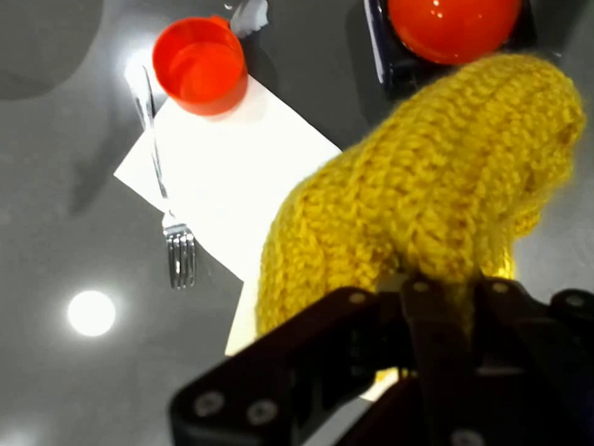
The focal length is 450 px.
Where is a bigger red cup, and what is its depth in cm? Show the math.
Position in the image: (198, 56)
Endpoints: (156, 77), (243, 55)
Span in the image = sqrt((243 - 156)^2 + (77 - 55)^2) = 90 px
Actual span ≈ 7.4 cm
Depth = focal length * actual span / span in the image = 450 * 7.4 / 90 = 37.0 cm
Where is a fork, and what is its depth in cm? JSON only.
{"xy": [179, 239], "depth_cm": 42.6}
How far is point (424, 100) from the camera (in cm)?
15.8
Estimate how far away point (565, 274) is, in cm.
40.3
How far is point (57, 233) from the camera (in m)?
0.436
